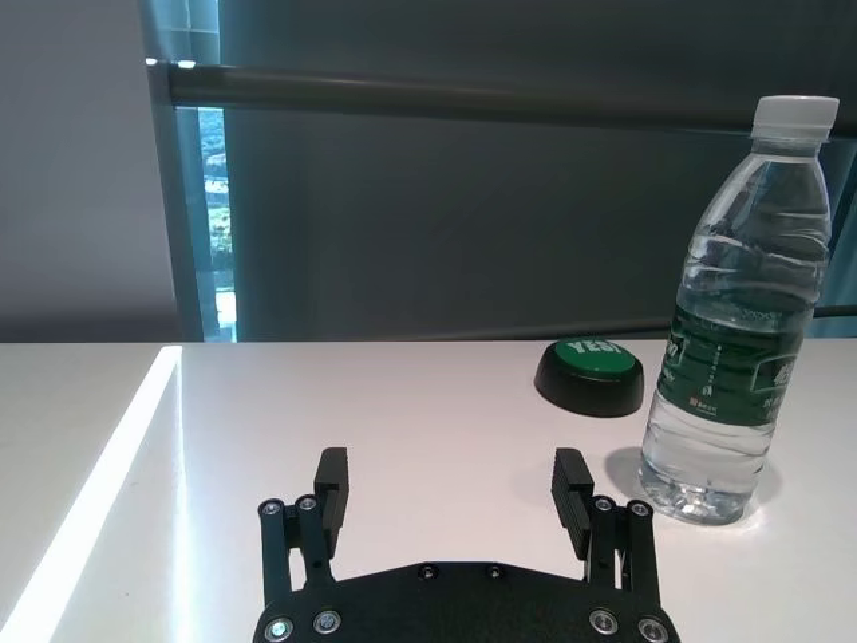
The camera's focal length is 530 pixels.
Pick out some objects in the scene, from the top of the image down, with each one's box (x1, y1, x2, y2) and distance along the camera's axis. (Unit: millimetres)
- clear plastic water bottle: [640, 96, 838, 524], 247 mm
- green and black button: [534, 338, 644, 417], 398 mm

